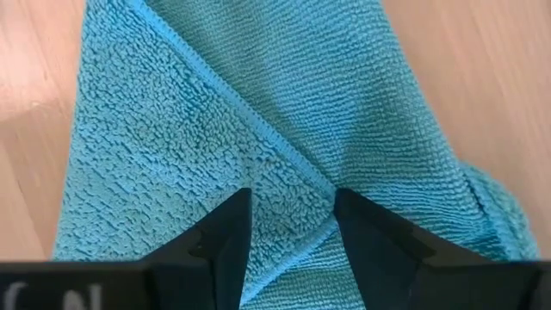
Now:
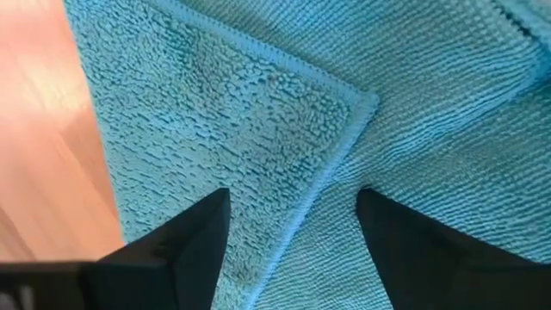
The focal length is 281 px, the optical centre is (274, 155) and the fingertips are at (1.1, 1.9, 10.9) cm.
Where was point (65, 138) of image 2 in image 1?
[0, 131]
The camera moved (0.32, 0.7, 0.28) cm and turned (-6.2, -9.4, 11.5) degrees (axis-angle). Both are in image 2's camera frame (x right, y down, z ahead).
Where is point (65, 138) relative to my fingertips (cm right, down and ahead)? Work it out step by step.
Match in image 1: (0, 131)
Lens distortion: small
With the camera's turn undone = (0, 131) rotated by (6.2, 9.4, -11.5) degrees = (75, 150)
Parallax in y = 150 − 138 = 12 px
Pixels from centre = 150 − 155 = -5 px
Depth = (focal length × move down − pixels from centre × move ahead) / parallax = (281 × 0.7 − (-5) × 0.28) / 12 = (196.7 − (-1.4)) / 12 = 198.1 / 12 = 16.5 cm
Right of the camera = (x − centre x) × depth / focal length = (65 − 274) × 16.5 / 281 = -12.3 cm
Down from the camera = (y − centre y) × depth / focal length = (138 − 155) × 16.5 / 281 = -1.0 cm
Offset = (right, down, depth) − fingertips = (-12.3, -1.0, 16.5) − (1.1, 1.9, 10.9) = (-13.4, -2.9, 5.6) cm
Would closing now pinch that exact spot? no
